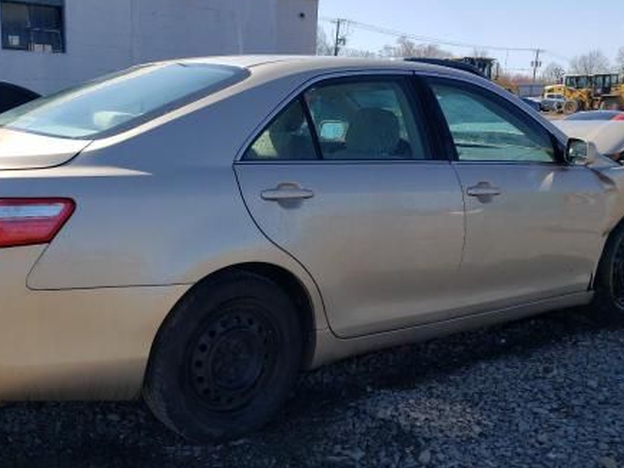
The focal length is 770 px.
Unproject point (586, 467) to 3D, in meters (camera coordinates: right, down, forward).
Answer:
(1.11, 0.95, 3.21)

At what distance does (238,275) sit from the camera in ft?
10.2

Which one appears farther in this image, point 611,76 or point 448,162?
point 611,76

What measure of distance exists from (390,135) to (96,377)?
184 cm

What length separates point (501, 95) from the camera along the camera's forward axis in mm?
4353

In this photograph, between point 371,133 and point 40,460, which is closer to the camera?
point 40,460

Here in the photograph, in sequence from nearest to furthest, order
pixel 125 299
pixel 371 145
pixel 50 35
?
pixel 125 299
pixel 371 145
pixel 50 35

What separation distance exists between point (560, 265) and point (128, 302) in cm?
272

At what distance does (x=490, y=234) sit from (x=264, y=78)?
1.45 metres

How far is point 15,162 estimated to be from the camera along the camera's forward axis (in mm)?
2698

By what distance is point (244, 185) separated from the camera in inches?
122

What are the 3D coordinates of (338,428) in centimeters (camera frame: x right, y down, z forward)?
(12, 86, 341)

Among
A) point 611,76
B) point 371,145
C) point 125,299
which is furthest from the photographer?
point 611,76

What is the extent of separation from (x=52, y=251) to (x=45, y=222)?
0.10 m

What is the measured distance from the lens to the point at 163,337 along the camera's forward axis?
2936mm

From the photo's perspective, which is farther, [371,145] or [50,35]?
[50,35]

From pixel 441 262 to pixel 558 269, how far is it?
1.04m

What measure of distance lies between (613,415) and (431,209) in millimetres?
1279

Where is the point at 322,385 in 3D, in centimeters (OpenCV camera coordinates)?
(5, 77, 391)

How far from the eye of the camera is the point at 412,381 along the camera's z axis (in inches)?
157

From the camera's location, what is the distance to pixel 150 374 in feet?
9.74

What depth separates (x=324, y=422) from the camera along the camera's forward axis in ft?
11.4

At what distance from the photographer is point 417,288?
3.78 m
